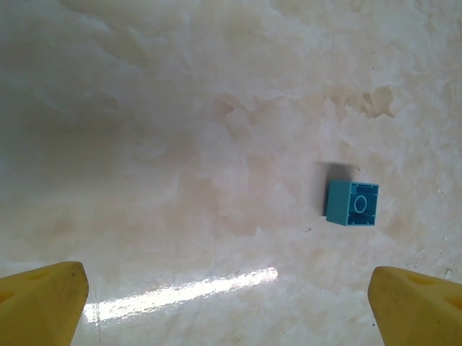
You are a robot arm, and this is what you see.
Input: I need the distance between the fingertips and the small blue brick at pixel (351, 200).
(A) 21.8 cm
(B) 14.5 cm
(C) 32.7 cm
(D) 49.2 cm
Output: (B) 14.5 cm
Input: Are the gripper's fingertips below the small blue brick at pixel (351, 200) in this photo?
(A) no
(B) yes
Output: (B) yes
